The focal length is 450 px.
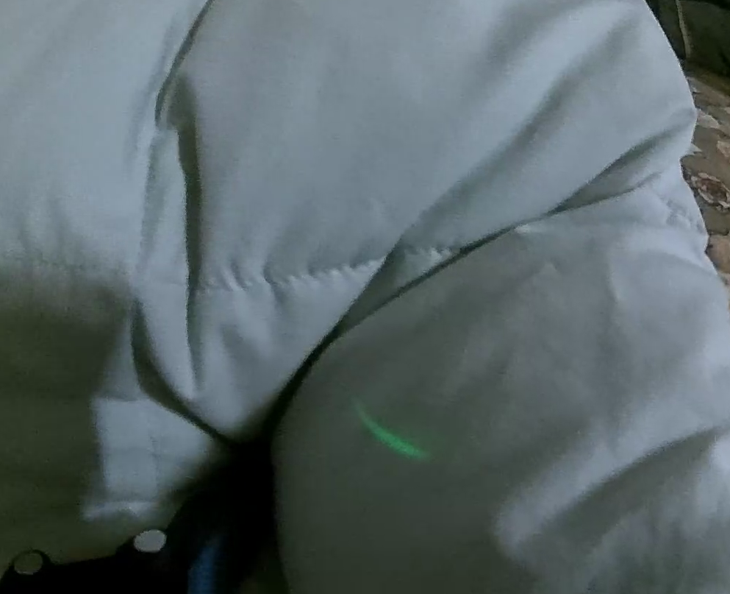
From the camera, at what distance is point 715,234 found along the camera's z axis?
0.679 ft

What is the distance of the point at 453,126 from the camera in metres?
0.076

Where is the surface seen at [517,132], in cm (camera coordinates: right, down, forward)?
(2.9, -3.2, 8.0)

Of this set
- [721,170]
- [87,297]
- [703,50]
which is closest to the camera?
[87,297]

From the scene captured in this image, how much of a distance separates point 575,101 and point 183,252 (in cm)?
8.0

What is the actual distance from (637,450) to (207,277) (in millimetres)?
76

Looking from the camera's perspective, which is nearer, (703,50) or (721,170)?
(721,170)

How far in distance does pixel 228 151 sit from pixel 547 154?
0.059 m

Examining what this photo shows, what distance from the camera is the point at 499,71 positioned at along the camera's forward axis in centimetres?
7.6

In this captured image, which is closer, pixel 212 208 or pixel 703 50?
pixel 212 208

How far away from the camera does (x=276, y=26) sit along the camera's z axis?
0.071 metres

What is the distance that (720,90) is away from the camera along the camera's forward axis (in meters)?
0.383

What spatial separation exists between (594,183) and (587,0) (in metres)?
0.048

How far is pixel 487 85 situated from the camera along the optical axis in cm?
7.6

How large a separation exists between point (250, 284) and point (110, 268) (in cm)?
2.5

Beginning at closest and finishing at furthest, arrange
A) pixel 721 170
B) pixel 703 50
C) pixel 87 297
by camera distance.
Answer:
pixel 87 297
pixel 721 170
pixel 703 50

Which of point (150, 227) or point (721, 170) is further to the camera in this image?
point (721, 170)

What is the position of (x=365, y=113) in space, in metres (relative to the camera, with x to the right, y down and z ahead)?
(0.000, -0.032, 0.074)

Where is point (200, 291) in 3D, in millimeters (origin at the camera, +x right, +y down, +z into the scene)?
(-28, -1, 74)

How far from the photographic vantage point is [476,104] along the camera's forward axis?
0.076 metres

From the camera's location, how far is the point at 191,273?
74mm

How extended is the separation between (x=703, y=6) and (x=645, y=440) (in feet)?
2.333

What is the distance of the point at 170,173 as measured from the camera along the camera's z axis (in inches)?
2.88
